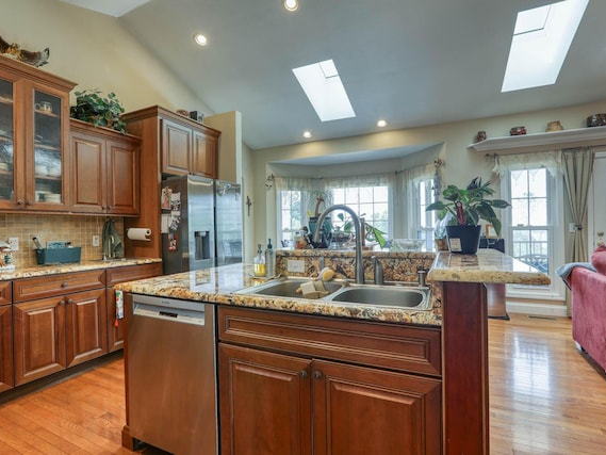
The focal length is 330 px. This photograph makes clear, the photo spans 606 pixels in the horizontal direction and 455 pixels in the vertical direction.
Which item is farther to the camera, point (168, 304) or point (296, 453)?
point (168, 304)

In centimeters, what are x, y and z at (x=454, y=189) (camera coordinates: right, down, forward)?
(74, -19, 163)

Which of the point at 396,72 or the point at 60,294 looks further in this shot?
the point at 396,72

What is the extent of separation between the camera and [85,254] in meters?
3.18

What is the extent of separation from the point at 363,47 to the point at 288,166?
279 cm

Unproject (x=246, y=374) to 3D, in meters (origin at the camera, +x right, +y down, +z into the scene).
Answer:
(-0.24, 0.62, 1.37)

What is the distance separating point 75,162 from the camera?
2.81 metres

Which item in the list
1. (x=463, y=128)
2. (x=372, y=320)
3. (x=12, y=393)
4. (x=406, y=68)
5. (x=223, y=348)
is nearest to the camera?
(x=372, y=320)

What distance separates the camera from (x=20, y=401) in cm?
222

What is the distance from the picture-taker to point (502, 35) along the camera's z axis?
3.44 meters

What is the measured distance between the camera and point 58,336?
243 cm

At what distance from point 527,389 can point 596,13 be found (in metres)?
3.47

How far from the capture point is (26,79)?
2414mm

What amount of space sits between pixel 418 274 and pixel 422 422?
29.2 inches

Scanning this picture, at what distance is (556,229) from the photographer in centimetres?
438

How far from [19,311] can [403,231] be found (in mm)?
5179

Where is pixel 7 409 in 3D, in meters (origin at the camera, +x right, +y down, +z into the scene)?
(-1.97, 1.22, 2.11)

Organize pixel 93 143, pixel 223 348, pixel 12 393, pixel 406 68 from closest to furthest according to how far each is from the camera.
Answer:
1. pixel 223 348
2. pixel 12 393
3. pixel 93 143
4. pixel 406 68

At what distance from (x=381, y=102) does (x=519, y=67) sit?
5.33 feet

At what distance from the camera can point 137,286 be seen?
1625 millimetres

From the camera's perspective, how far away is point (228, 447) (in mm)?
1419

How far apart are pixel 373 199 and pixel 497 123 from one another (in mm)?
2249
